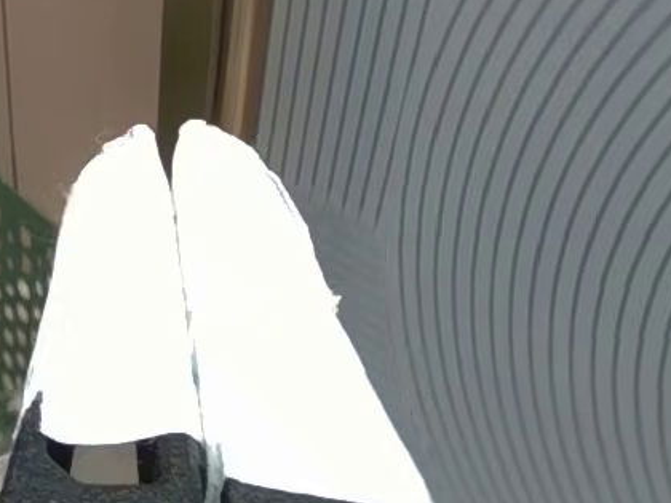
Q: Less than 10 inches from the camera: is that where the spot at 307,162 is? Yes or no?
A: No.
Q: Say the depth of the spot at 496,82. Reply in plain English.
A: 20.7 inches.
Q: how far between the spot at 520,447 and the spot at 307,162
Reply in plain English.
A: The distance is about 8.3 inches.
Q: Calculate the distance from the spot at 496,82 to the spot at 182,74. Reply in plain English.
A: Close to 8.2 inches.
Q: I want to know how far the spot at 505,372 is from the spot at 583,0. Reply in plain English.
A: Estimated: 9.2 inches.
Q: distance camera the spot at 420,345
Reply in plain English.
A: 26.0 inches from the camera.
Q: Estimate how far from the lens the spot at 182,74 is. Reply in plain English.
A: Around 25.3 inches.
